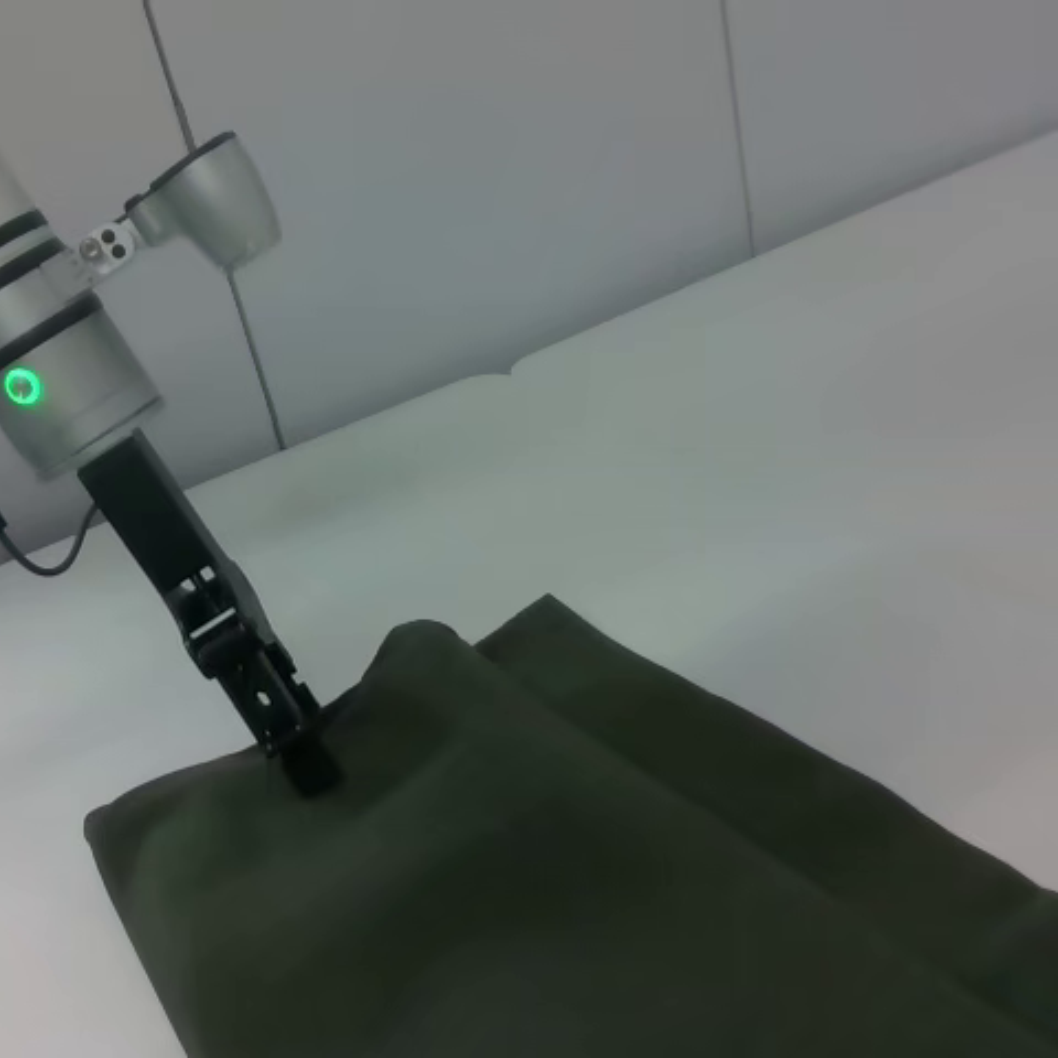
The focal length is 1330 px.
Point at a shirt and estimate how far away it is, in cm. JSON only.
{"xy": [574, 880], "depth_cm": 44.9}
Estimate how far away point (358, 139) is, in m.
0.850
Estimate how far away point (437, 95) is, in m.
0.859
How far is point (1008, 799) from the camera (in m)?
0.437
